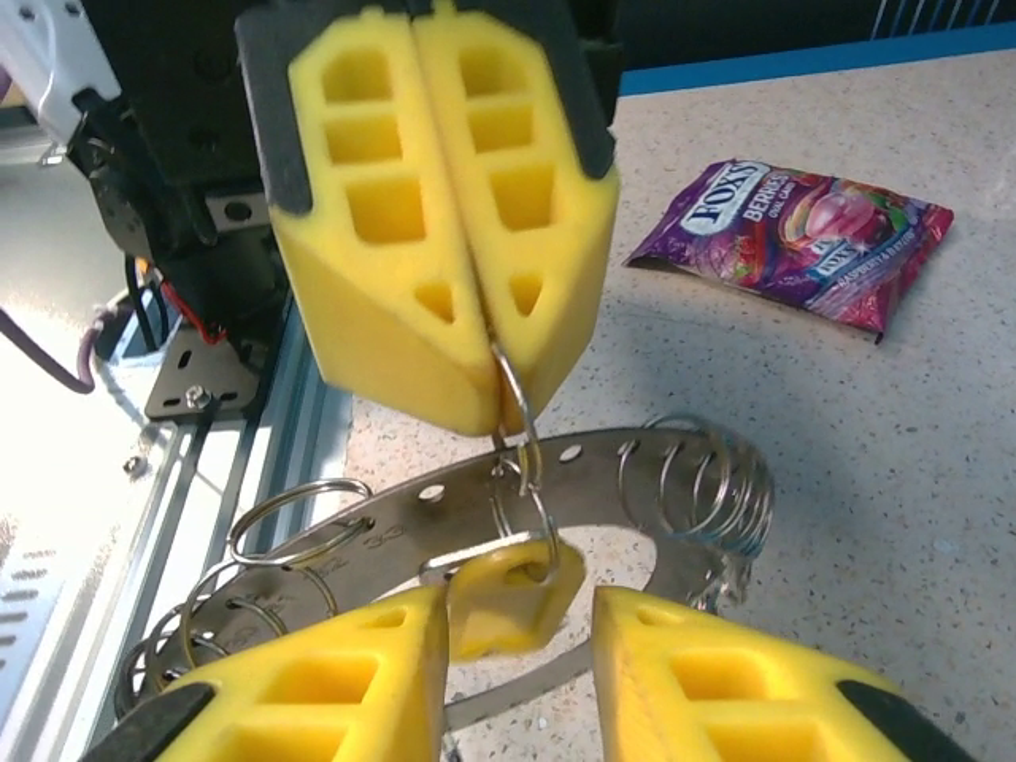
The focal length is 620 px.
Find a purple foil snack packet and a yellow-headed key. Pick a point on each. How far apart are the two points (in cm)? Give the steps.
Purple foil snack packet: pixel (834, 246), depth ≈ 35.8 cm
Yellow-headed key: pixel (502, 611), depth ≈ 10.6 cm
Gap across the image ≈ 22.4 cm
Depth gap = 35.8 - 10.6 = 25.2 cm
Straight-line distance = √(gap across the image² + depth gap²) = √(22.4² + 25.2²) = 33.7 cm
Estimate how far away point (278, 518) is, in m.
0.319
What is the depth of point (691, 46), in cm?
61.4
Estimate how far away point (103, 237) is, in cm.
50.9
